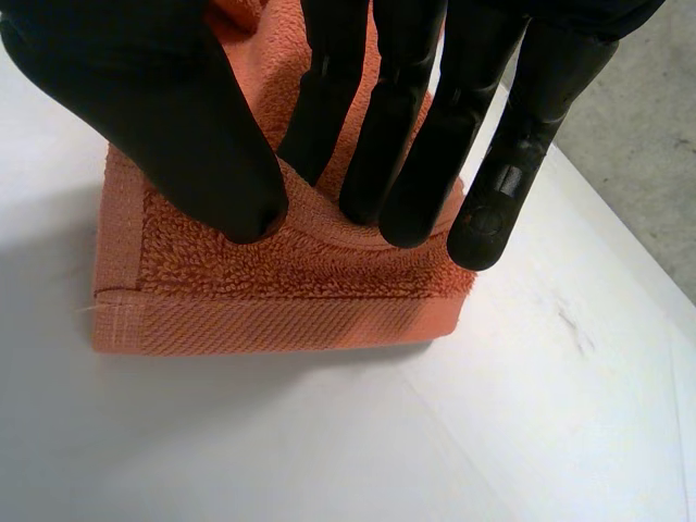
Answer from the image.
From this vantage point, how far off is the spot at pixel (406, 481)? around 5.6 inches
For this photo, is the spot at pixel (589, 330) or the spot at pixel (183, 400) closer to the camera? the spot at pixel (183, 400)
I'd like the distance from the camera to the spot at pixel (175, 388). around 4.5 inches
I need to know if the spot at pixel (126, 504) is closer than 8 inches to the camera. yep
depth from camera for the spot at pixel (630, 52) around 20.3 inches
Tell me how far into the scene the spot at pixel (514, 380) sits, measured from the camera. around 8.1 inches
